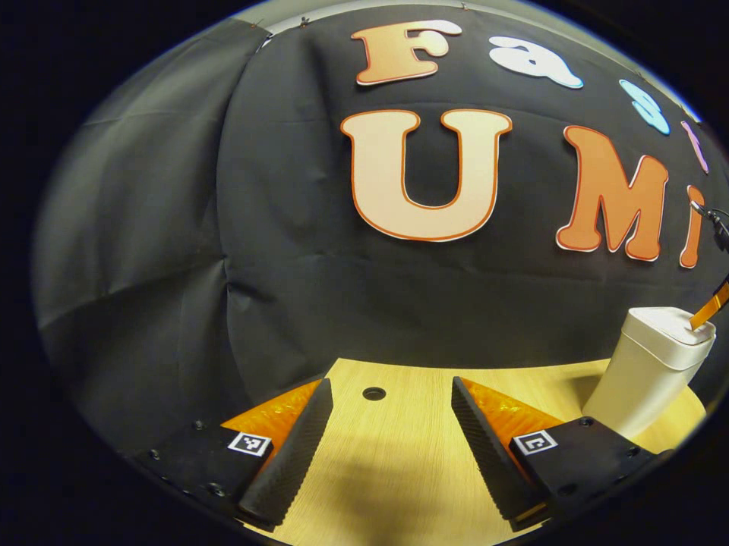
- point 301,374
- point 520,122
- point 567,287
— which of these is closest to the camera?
point 520,122

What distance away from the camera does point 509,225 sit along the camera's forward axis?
16.38 inches

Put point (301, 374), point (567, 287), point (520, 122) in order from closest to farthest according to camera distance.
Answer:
point (520, 122)
point (567, 287)
point (301, 374)

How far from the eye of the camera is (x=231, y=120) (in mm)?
378

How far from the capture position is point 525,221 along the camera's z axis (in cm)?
40.1

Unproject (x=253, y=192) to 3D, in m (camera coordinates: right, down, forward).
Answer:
(-0.240, -0.192, 0.456)

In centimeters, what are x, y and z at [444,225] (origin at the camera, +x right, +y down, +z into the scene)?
(15.9, -10.9, 46.1)

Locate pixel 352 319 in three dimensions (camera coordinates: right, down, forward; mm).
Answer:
(-33, 141, 635)

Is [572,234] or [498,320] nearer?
[572,234]

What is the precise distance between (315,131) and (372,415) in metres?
0.769

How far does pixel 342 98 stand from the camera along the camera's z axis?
1.393ft

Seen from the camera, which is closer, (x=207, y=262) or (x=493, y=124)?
(x=493, y=124)

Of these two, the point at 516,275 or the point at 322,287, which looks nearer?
the point at 516,275

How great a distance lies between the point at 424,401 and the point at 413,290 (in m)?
0.313

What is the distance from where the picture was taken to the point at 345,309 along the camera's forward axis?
24.74 inches

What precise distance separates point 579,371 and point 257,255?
95.1 cm

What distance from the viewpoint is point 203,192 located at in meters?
0.392

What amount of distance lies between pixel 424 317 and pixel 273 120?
25.58 inches

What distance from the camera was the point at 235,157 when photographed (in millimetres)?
412

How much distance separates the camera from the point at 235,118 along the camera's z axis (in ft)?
1.252

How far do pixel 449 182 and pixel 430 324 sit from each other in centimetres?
37.9

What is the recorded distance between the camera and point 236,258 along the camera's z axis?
0.466 meters

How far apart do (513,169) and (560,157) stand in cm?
11.8
